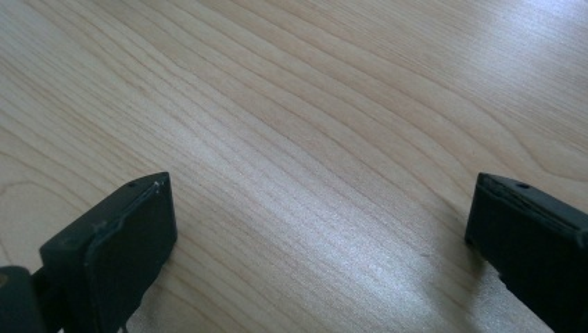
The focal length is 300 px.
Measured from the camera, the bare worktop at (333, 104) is 12.0 centimetres away.
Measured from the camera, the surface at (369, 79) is 12.6 centimetres away.
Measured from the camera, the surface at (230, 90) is 12.4 centimetres away.
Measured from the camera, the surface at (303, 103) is 12.1 centimetres away.
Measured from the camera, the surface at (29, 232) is 9.8 centimetres away.
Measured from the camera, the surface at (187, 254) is 9.5 centimetres away.
